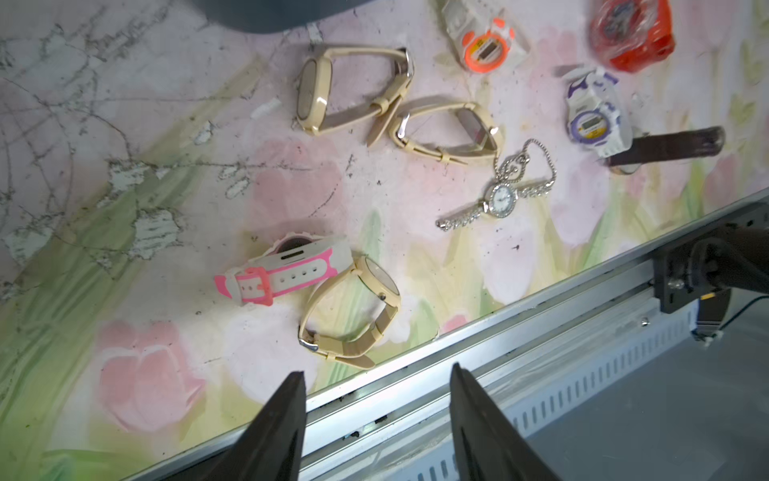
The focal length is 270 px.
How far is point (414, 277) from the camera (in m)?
0.202
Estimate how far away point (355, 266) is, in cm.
17.3
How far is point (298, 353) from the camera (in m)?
0.183
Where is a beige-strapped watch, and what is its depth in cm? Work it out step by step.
Location: (345, 351)
Opposite edges: (330, 359), (372, 260)
Apparent span = √((372 - 330)² + (359 - 260)²) = 108 px
True span ≈ 6.6 cm
Distance from the camera = focal length × true span / apparent span = 270 × 6.6 / 108 = 16.5 cm
